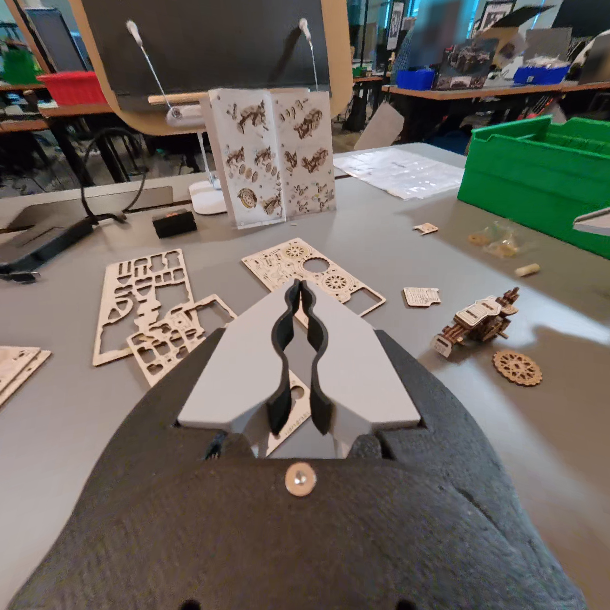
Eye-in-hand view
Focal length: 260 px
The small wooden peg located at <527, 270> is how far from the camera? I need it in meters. Estimated at 0.294 meters.
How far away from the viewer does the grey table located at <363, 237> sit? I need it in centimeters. Depth: 36.9 centimeters.
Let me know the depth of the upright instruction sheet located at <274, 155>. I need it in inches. I'd say 14.4 inches.
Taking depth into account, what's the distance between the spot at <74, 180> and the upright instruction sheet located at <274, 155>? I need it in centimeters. ~278.6 centimeters
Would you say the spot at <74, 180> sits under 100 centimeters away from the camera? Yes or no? No.
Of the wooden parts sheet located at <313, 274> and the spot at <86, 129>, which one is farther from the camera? Looks like the spot at <86, 129>.
